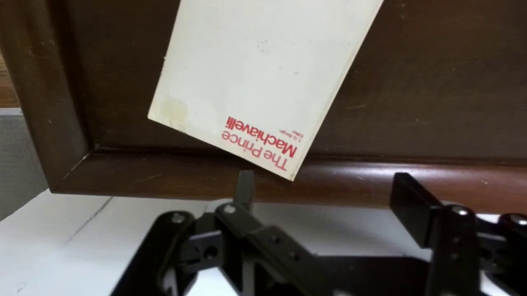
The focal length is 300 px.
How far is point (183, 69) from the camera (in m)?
0.227
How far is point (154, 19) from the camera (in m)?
0.225
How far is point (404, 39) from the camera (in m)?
0.215
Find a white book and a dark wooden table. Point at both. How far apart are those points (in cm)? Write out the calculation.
White book: at (264, 66), depth ~ 21.4 cm
Dark wooden table: at (444, 102), depth ~ 23.0 cm
Offset in the image plane ~ 13.9 cm
Depth offset = 23.0 - 21.4 = 1.6 cm
Distance = sqrt(offset in the image plane**2 + depth offset**2) = sqrt(13.9**2 + 1.6**2) = 14.0 cm
